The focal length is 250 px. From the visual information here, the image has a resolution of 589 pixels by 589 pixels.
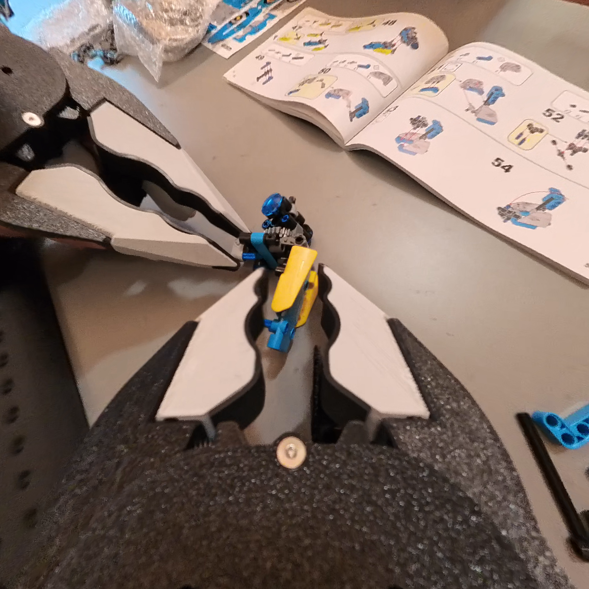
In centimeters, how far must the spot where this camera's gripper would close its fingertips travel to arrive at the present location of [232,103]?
22.2

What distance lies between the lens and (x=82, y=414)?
169 millimetres

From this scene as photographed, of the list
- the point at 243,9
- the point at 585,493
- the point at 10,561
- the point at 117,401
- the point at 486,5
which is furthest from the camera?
the point at 243,9

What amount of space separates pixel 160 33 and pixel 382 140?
286 mm

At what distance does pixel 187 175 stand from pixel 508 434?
21.6 centimetres

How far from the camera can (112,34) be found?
0.344m

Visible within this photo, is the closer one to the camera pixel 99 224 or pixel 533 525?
pixel 533 525

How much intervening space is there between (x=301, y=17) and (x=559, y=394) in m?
0.414

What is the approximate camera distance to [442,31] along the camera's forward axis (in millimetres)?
207

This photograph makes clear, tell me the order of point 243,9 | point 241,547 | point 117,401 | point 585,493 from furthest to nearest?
point 243,9, point 585,493, point 117,401, point 241,547

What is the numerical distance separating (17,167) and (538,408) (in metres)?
0.270

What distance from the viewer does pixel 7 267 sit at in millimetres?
213

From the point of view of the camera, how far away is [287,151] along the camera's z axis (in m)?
0.218

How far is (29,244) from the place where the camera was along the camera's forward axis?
0.236m

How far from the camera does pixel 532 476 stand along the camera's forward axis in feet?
0.375

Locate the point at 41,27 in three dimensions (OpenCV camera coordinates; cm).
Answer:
(-38.5, -40.7, 37.7)

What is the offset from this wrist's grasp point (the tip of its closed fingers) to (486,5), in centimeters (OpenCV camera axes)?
(17.8, -25.2, 7.6)

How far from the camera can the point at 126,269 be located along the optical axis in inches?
8.25

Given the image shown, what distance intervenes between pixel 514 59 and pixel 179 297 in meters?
0.307

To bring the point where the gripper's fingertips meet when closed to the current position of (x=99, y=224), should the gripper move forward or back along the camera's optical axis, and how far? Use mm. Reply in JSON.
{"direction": "back", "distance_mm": 33}

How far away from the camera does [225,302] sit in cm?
10.3

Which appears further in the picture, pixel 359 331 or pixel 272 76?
pixel 272 76

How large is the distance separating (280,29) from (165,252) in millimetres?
327

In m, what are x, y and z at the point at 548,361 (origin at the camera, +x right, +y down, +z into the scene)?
(0.131, 0.035, 0.128)

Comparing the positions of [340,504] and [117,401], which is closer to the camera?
[340,504]

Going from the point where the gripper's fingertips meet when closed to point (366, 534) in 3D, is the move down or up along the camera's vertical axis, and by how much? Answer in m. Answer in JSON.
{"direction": "down", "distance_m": 0.055}

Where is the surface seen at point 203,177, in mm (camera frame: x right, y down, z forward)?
(-54, -70, 147)
